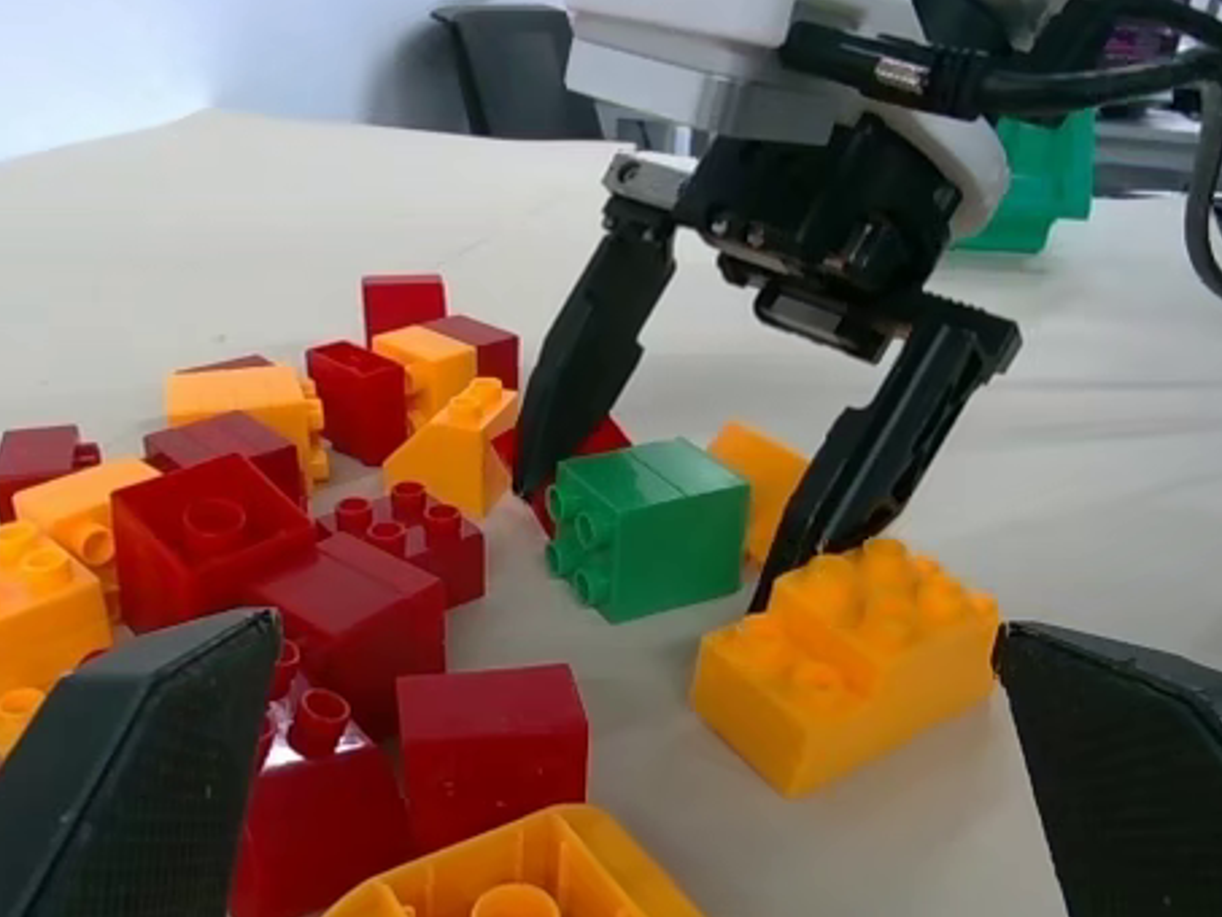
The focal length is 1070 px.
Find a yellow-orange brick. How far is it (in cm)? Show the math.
Position in the image: (851, 659)
Endpoints: (712, 729), (974, 590)
Span in the image = √((974 − 712)² + (729 − 590)²) = 297 px
Physical span ≈ 6.2 cm
Distance = focal length × physical span ÷ span in the image = 1070 × 6.2 ÷ 297 = 22.3 cm
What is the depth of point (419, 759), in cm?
17.6
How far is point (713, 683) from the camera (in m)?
0.223
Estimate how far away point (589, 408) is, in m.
0.281
